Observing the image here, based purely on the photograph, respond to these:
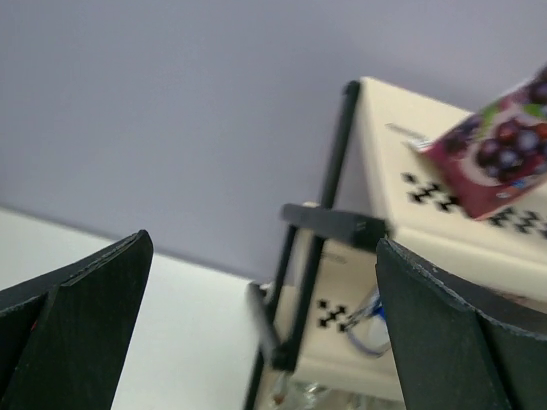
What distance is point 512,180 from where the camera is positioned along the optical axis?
27.7cm

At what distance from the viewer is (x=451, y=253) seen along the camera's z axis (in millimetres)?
270

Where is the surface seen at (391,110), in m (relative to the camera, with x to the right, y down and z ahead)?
(0.121, -0.097, 0.398)

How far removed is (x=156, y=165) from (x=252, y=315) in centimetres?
29.9

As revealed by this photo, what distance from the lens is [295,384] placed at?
0.49 metres

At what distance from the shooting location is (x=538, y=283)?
0.28m

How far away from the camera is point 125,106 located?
21.08 inches

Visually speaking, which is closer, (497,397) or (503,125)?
(497,397)

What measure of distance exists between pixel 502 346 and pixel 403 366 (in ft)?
0.19

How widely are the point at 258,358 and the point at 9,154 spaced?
49.3cm

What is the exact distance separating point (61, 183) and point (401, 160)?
546mm

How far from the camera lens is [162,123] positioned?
54.7 centimetres

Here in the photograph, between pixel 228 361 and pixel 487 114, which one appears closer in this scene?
pixel 487 114

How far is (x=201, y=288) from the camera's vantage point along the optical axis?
26.97 inches

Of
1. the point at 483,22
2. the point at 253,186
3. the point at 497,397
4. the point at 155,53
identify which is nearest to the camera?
the point at 497,397

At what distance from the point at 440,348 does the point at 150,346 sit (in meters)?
0.58

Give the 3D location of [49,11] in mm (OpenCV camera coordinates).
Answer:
(-267, -231, 461)

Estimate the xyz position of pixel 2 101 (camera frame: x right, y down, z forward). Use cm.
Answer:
(-38.3, -14.6, 54.9)

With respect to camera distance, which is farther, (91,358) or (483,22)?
(483,22)

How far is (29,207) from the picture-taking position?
0.68 metres

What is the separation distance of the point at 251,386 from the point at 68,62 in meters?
0.49

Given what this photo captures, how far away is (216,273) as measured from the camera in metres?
0.72

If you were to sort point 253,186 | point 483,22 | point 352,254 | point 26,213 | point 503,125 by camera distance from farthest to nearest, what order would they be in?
point 26,213 > point 253,186 > point 352,254 > point 483,22 > point 503,125
